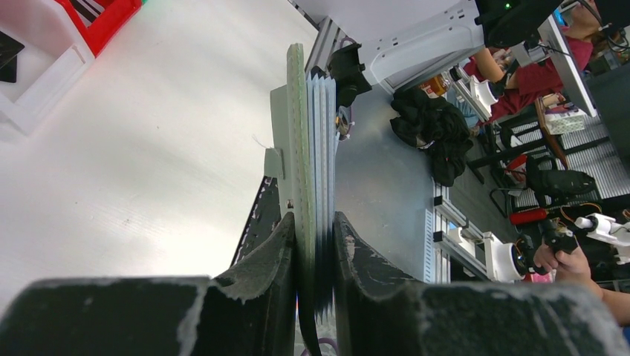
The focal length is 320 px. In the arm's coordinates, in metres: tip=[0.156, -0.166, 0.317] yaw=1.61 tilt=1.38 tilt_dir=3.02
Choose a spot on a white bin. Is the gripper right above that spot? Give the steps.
White bin: at (56, 57)
Where the gripper would land: (145, 285)
Error right in the image ≈ -0.151 m
Error up in the image ≈ 0.244 m
Image right, in the arm's axes = (cos(yaw), sin(yaw)) = (cos(1.61), sin(1.61)) = (-0.039, 0.999)
Image up, in the arm's axes = (-sin(yaw), cos(yaw)) = (-0.999, -0.039)
Move = error right * image right + error up * image up = -0.151 * (-0.039, 0.999) + 0.244 * (-0.999, -0.039) = (-0.238, -0.160) m
New position = tip + move = (0.156, -0.166) + (-0.238, -0.160) = (-0.082, -0.326) m
Length of the move = sqrt((-0.238)^2 + (-0.160)^2) = 0.287 m
Lined up (within 0.02 m)? 0.287 >= 0.02, so no
